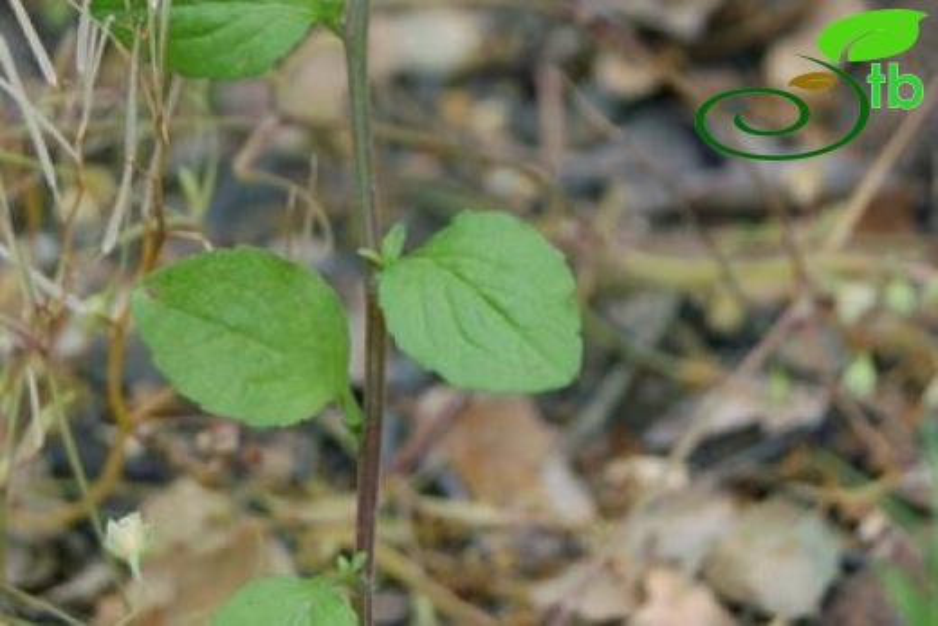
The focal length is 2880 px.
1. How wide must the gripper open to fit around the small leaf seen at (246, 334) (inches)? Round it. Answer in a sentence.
The real width of the small leaf seen at (246, 334) is roughly 1 inch.
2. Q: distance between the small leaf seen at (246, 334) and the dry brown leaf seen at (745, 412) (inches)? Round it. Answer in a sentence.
The direct distance between the small leaf seen at (246, 334) and the dry brown leaf seen at (745, 412) works out to 7 inches.
